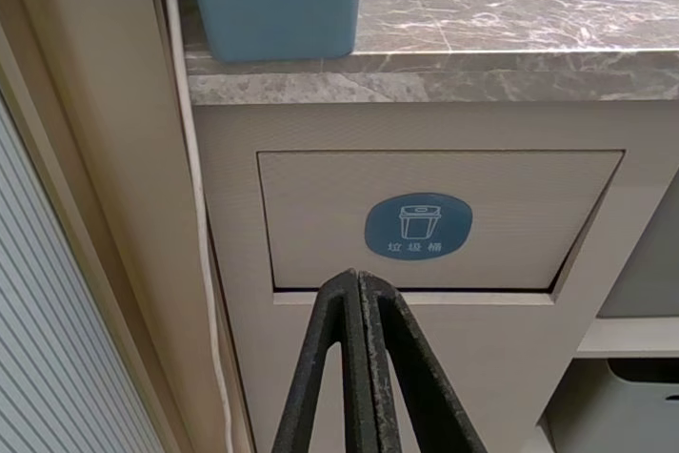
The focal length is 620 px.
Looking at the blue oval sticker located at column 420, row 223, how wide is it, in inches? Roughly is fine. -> That'd be about 4 in.
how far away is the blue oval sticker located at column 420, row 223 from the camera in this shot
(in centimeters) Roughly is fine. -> The blue oval sticker located at column 420, row 223 sits about 58 cm away.
